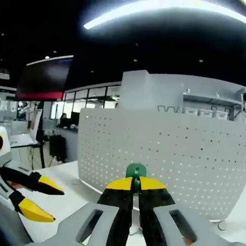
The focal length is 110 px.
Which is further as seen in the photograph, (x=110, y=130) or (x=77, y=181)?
(x=77, y=181)

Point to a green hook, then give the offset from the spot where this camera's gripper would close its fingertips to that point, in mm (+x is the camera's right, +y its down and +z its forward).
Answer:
[136,171], offset (-11, -2, -3)

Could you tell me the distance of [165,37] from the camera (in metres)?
1.48

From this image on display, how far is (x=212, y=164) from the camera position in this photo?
0.697ft

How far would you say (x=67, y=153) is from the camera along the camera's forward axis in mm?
2439

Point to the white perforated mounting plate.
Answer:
[174,153]

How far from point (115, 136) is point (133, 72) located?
9.833ft

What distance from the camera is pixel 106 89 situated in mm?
4139

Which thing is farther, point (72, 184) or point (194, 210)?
point (72, 184)

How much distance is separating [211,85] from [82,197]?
3197mm

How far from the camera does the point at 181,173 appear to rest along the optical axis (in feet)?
0.85

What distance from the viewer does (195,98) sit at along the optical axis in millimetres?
1921

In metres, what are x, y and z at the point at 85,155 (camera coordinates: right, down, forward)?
(-0.172, 0.143, 0.461)

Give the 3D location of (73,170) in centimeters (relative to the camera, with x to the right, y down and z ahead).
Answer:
(-31.5, 29.0, 57.8)

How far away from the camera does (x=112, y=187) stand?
7.9cm

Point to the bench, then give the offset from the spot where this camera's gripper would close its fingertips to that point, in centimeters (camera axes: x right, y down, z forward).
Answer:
(67, 200), offset (-26.4, 24.4, 19.1)

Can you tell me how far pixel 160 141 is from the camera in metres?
0.30

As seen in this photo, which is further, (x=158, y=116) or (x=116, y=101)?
(x=116, y=101)

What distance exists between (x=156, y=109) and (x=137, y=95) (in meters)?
0.64

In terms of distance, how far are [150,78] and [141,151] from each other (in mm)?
2968
